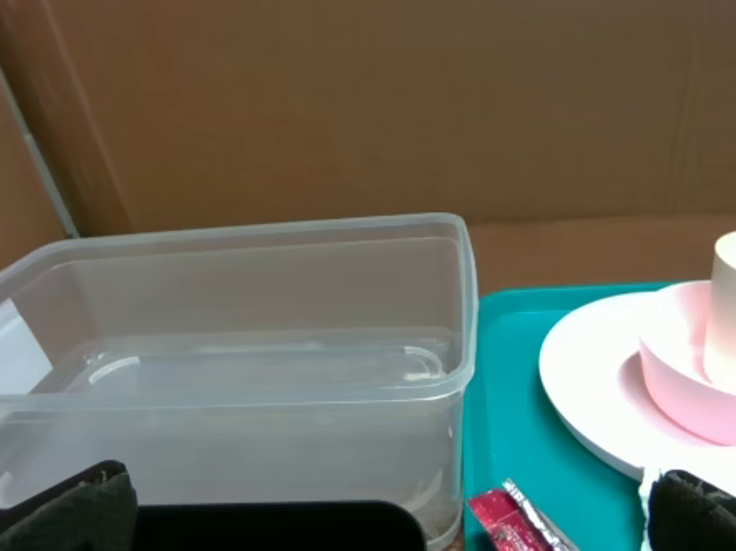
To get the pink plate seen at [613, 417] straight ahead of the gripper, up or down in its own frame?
down
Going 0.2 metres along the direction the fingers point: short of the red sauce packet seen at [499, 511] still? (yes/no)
no
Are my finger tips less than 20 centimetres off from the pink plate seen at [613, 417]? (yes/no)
no
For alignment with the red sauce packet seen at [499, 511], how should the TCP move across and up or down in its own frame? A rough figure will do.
2 inches to the right, 5 inches down
